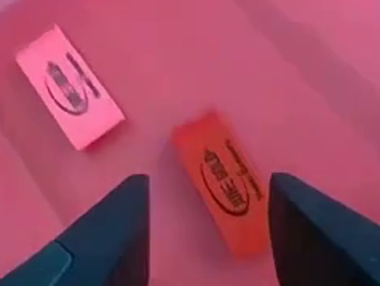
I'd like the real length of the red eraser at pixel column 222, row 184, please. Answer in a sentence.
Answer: It's about 5.0 centimeters long.
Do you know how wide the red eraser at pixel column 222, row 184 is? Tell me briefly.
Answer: Somewhere near 1.9 centimeters.
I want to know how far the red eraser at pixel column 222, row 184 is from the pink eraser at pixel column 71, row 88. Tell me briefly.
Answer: Roughly 6.6 centimeters in a straight line.
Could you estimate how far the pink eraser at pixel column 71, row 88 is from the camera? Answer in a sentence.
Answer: I'd estimate 19.3 centimeters.
